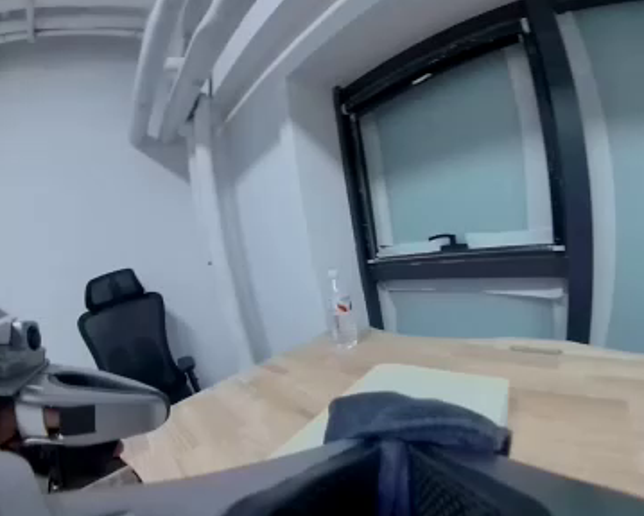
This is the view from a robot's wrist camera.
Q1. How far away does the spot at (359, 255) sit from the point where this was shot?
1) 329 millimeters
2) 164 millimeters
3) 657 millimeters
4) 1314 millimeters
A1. 4

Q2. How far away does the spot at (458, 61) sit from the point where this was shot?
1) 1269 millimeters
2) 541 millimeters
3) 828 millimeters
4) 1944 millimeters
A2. 3

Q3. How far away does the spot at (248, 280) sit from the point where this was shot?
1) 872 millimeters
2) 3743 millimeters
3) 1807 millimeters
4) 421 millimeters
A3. 3

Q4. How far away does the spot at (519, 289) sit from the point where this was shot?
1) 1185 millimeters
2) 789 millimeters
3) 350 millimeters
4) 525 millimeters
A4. 2

